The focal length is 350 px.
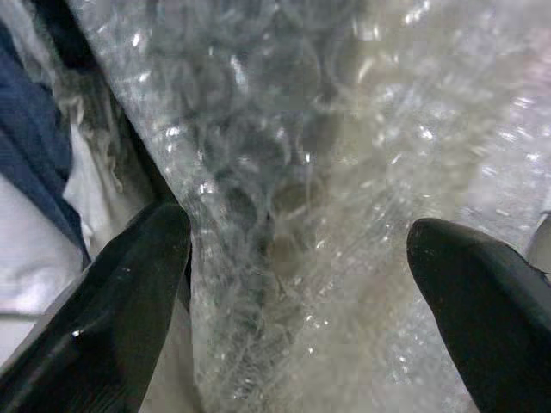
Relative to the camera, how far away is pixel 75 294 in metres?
0.062

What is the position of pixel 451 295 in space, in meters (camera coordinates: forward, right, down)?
(0.082, 0.041, 0.021)

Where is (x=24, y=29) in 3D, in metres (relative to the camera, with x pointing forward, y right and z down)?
(0.258, -0.187, -0.131)

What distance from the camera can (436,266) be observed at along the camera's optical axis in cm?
8.8

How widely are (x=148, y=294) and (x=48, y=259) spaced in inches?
10.94

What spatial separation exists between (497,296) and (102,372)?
7.2cm

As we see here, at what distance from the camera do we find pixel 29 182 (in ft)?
0.903

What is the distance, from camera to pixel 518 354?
6.2cm

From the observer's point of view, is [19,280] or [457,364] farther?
[19,280]

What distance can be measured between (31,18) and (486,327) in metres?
0.338

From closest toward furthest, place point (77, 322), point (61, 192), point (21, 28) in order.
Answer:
point (77, 322) → point (21, 28) → point (61, 192)

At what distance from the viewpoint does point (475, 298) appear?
0.072m

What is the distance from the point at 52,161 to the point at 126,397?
0.979ft

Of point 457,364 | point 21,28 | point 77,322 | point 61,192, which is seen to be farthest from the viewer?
point 61,192

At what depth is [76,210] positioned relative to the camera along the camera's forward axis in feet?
1.095

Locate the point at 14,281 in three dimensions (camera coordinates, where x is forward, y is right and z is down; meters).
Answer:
(0.277, -0.210, 0.060)

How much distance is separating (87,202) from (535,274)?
1.187 feet

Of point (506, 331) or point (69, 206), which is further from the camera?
point (69, 206)

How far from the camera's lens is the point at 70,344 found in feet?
0.181

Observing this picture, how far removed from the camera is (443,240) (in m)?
0.084

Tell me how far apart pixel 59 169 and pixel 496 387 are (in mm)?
351

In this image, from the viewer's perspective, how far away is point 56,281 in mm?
301

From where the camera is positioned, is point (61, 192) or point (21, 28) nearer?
point (21, 28)
